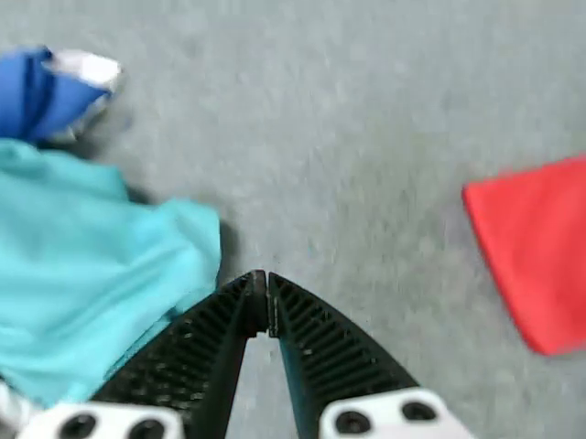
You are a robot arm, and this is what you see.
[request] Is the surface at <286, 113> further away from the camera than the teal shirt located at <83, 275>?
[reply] Yes
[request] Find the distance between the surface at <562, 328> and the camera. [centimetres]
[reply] 30.3
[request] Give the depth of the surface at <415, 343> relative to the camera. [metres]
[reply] 0.317
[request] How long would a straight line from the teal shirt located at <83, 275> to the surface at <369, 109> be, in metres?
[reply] 0.266
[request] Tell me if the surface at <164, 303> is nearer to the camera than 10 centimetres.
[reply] No
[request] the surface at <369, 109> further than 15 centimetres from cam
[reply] Yes
